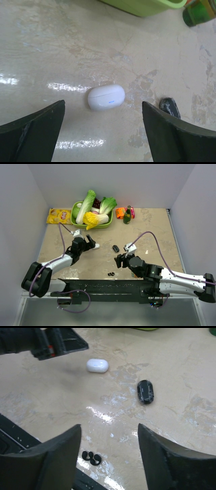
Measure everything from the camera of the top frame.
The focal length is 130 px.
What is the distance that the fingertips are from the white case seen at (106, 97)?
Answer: About 2.3 in straight-line.
